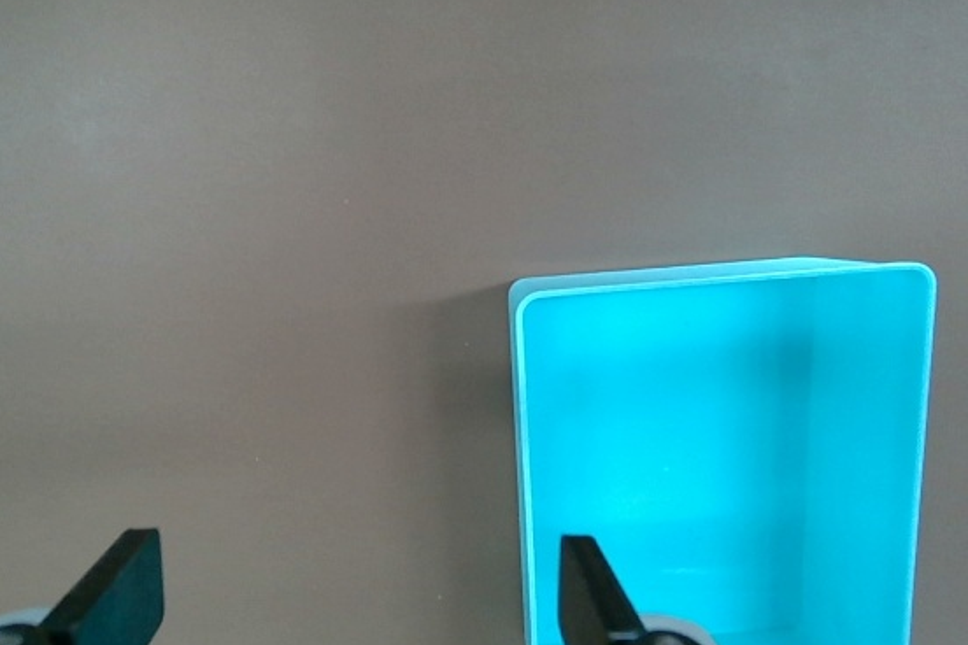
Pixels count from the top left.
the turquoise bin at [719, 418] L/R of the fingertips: Right
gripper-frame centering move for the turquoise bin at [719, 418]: 246 millimetres to the right and 67 millimetres down
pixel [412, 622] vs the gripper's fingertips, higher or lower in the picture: Lower
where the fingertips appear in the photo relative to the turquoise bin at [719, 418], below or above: Below
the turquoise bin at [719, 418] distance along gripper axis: 336 millimetres
